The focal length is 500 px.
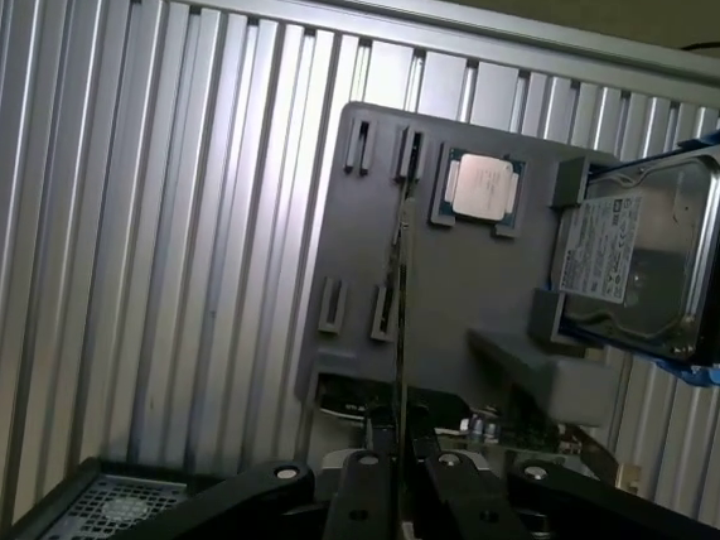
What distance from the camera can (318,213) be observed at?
0.354m

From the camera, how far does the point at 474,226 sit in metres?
0.358

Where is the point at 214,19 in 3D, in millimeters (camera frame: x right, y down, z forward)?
(-100, -173, 341)

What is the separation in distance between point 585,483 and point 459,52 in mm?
328

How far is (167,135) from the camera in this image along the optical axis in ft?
1.121

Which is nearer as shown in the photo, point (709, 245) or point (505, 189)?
point (709, 245)

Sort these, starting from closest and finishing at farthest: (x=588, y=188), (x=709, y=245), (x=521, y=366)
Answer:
(x=709, y=245) → (x=521, y=366) → (x=588, y=188)

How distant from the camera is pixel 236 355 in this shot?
352 millimetres

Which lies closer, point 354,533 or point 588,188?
point 354,533

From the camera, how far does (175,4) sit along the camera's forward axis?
0.338m

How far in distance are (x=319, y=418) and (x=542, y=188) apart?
23.3 centimetres

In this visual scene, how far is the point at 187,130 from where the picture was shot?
1.124ft

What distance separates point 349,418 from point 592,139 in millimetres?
269

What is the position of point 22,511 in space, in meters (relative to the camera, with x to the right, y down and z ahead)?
(-0.237, 0.170, 0.342)

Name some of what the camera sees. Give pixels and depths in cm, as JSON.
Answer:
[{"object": "drive", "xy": [643, 261], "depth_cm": 25.8}]

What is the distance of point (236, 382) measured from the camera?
0.353 meters

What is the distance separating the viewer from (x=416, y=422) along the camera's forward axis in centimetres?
13.8

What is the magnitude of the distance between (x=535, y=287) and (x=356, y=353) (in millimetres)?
140
